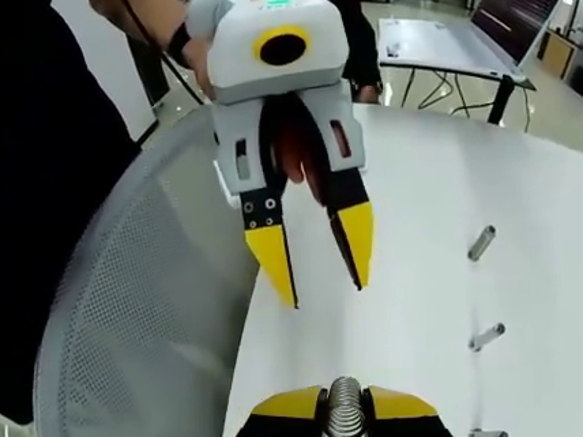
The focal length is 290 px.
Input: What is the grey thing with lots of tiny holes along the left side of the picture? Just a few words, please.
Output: A mesh chair back
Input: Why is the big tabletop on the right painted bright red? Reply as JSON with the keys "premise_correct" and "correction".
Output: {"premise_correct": false, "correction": "The tabletop is white, not bright red."}
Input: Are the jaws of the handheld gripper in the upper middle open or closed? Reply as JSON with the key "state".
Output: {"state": "open"}
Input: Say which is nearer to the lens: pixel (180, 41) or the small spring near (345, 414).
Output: The small spring near (345, 414)
